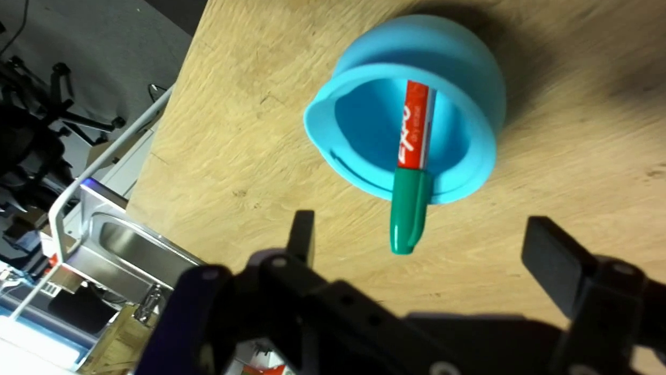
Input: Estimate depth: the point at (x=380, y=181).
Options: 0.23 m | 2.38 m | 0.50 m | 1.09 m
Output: 0.23 m
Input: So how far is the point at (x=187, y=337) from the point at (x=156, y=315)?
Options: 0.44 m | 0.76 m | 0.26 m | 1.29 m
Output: 1.29 m
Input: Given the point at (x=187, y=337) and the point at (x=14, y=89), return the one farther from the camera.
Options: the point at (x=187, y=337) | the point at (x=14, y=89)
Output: the point at (x=14, y=89)
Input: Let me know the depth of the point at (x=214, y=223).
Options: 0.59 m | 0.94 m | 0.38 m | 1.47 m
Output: 0.59 m
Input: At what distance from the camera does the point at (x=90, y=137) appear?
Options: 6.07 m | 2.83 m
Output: 2.83 m
